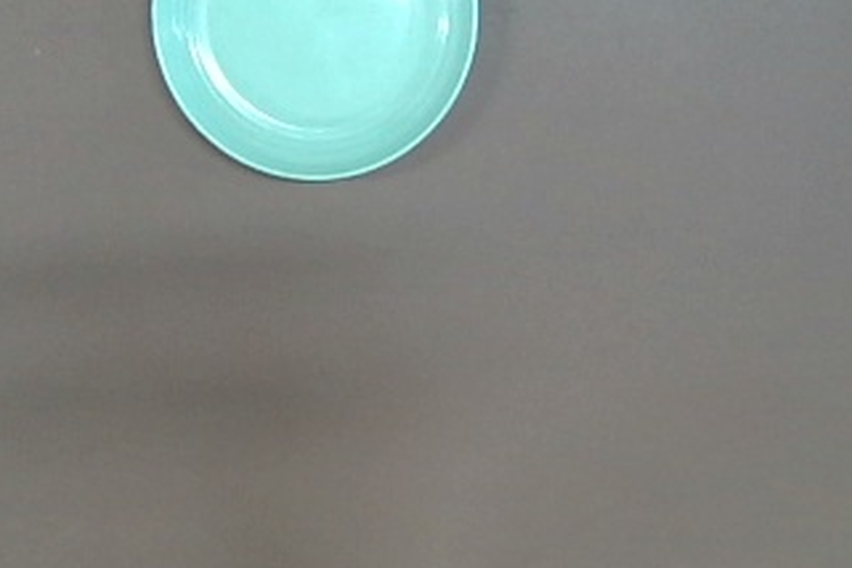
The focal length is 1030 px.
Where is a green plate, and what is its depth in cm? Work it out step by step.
Pixel: (314, 11)
Edge pixels: (152, 14), (479, 14)
Size in pixels = 479 − 152 = 327 px
Real size ≈ 20.0 cm
Depth = focal length × real size ÷ size in pixels = 1030 × 20.0 ÷ 327 = 63.0 cm
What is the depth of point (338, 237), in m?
0.674
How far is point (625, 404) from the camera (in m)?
0.688
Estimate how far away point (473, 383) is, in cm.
68.9
